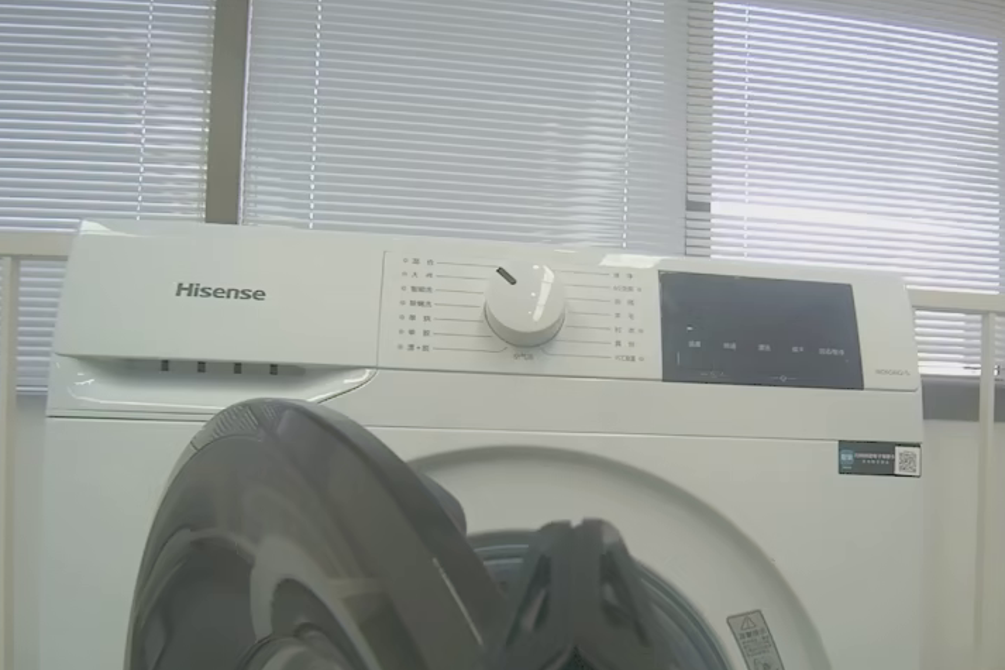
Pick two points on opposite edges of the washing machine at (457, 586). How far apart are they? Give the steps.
True size ≈ 54.9 cm
Endpoints: (43, 579), (918, 595)
Size in the image = sqrt((918 - 43)^2 + (595 - 579)^2) = 875 px
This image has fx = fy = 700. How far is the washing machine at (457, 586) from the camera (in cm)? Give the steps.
Depth = focal length * true size / size in the image = 700 * 54.9 / 875 = 43.9 cm
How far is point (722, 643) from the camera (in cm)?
47.7
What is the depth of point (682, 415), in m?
0.459
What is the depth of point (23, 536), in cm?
105.1
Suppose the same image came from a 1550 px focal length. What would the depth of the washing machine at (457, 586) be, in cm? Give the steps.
Depth = focal length * true size / size in the image = 1550 * 54.9 / 875 = 97.3 cm
